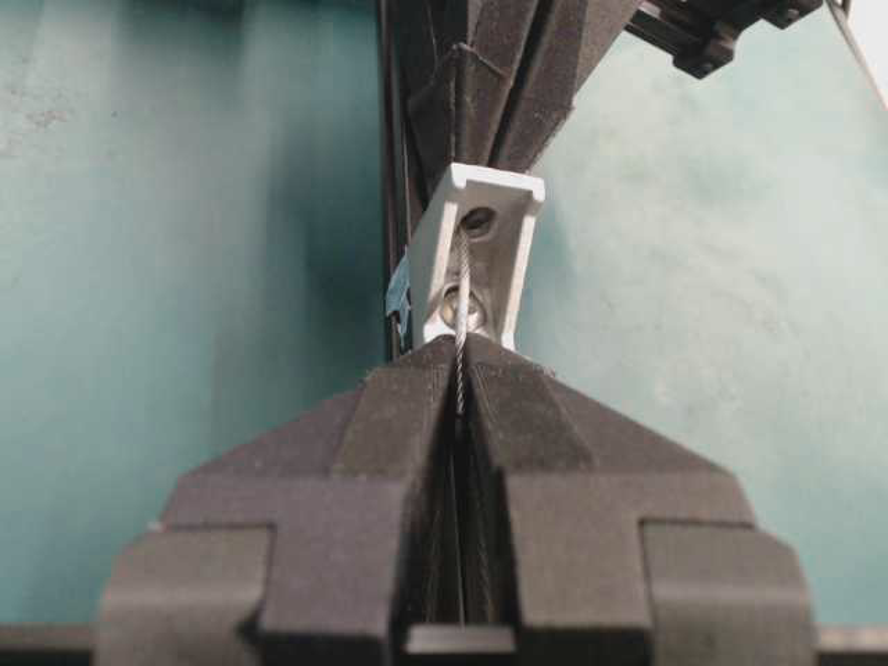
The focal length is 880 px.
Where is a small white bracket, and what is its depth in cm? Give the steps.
Location: (494, 204)
Edges: (408, 248), (525, 272)
Size in the image = sqrt((525 - 408)**2 + (272 - 248)**2) = 119 px
Physical size ~ 2.5 cm
Distance = focal length * physical size / size in the image = 880 * 2.5 / 119 = 18.5 cm
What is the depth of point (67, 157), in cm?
21.5
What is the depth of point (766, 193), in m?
0.296
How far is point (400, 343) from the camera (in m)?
0.183
